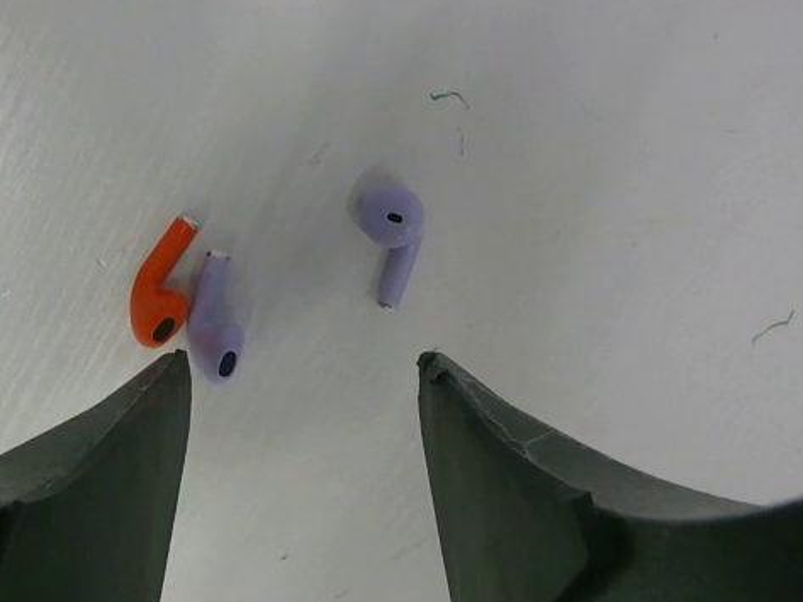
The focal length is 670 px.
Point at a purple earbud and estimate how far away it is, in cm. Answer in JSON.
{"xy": [216, 338], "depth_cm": 16.7}
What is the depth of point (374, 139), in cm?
16.9
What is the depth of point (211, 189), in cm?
16.3
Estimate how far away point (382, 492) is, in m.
0.194
